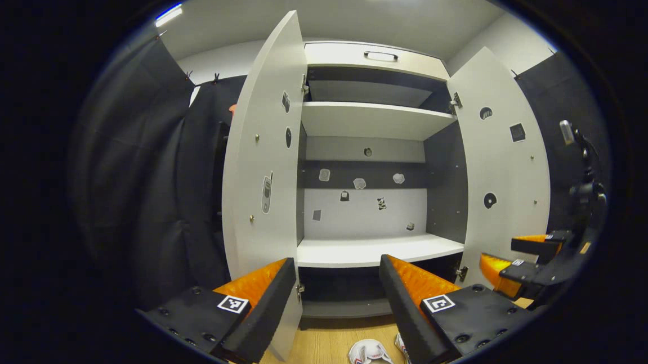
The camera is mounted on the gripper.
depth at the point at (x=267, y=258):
19.4 centimeters
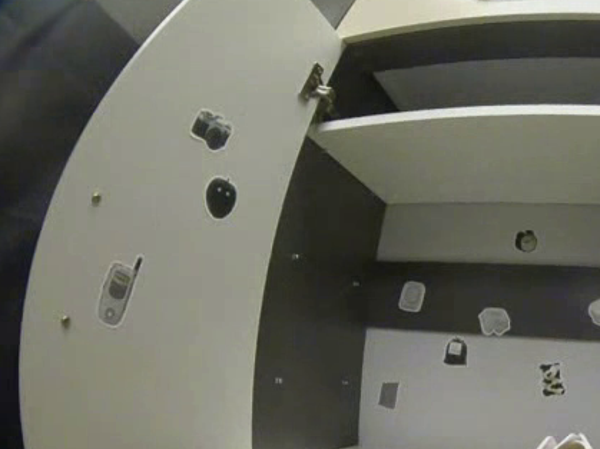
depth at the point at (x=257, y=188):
51.1 centimeters
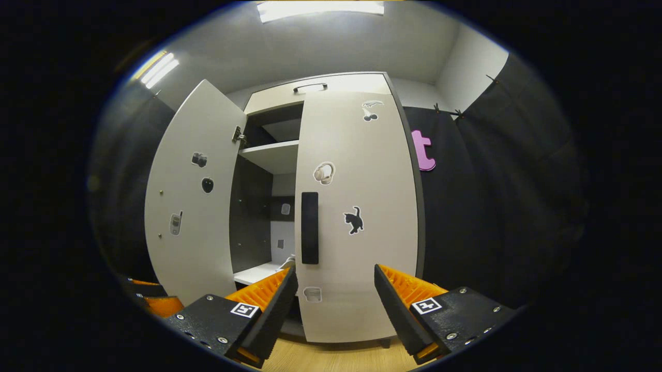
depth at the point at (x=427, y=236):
67.6 centimeters
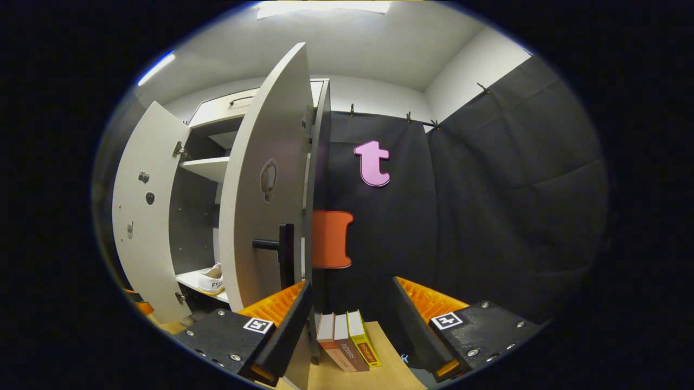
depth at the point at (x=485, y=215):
55.9 centimeters
